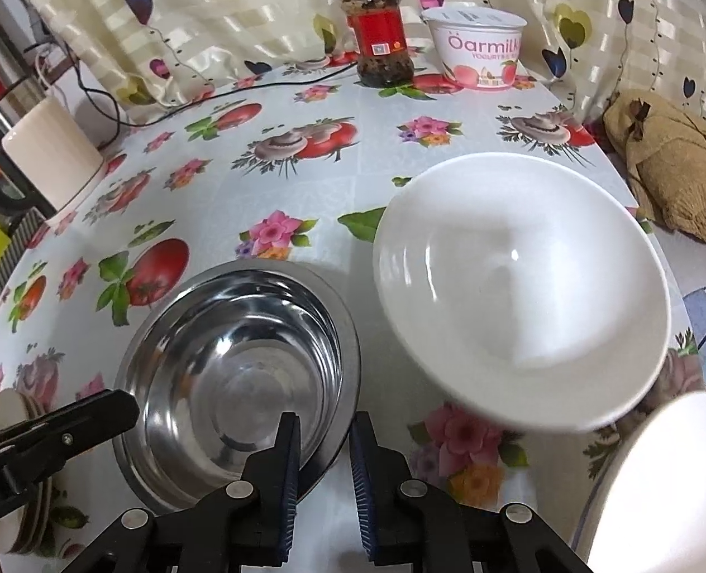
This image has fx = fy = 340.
<question>In this picture, how far from the camera is the spot at pixel (329, 318)? Reply in plain English.</question>
<answer>Its depth is about 0.140 m.</answer>
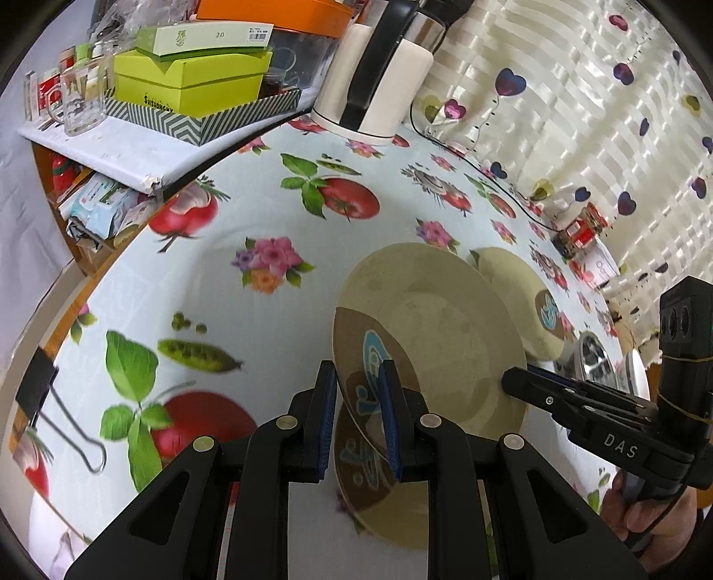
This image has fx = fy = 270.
<question>In this picture, how far from the camera is the spot at pixel (233, 104)? Reply in plain English.</question>
<answer>Its depth is about 0.279 m.</answer>
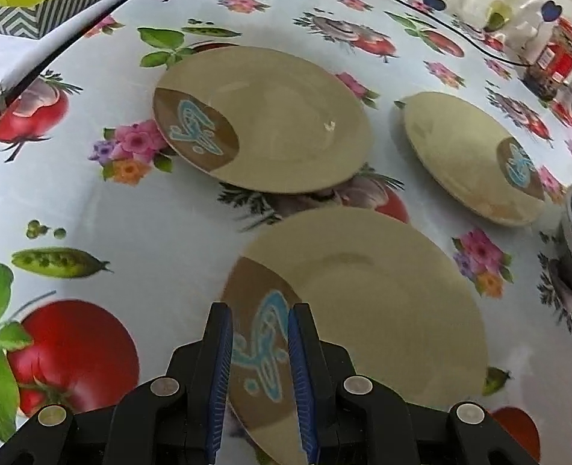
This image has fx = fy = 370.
<question>In this picture, how far from the camera is the spot at pixel (537, 409)? Reply in plain English.</question>
<answer>Its depth is about 0.184 m.</answer>
